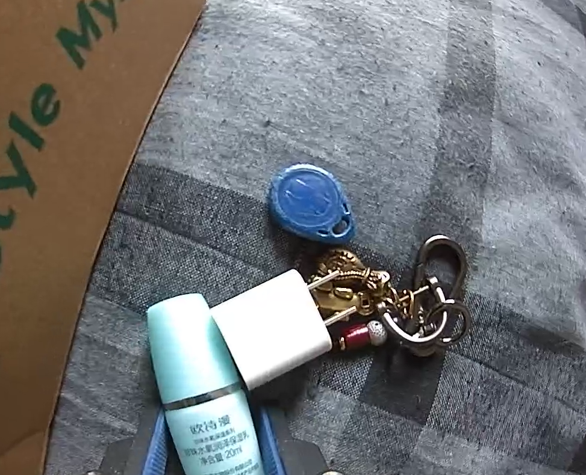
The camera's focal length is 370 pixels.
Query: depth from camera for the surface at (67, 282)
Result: 0.101 m.
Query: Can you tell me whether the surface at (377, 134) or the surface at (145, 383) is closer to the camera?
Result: The surface at (145, 383).
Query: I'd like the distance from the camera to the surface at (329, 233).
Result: 0.126 m.
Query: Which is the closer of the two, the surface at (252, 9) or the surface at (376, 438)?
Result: The surface at (376, 438).
